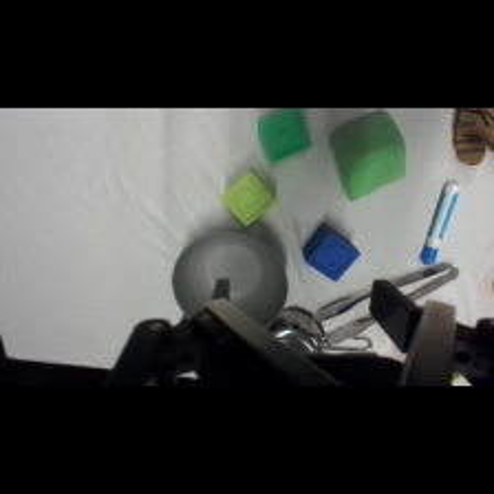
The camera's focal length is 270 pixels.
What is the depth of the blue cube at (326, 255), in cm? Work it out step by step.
Real size ≈ 5.9 cm
Edge pixels: (316, 268), (343, 235)
Apparent size = √((343 − 316)² + (268 − 235)²) = 43 px
Distance = focal length × real size / apparent size = 270 × 5.9 / 43 = 37.0 cm
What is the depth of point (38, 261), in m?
0.475
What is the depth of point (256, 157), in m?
0.392
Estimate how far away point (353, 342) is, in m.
0.474
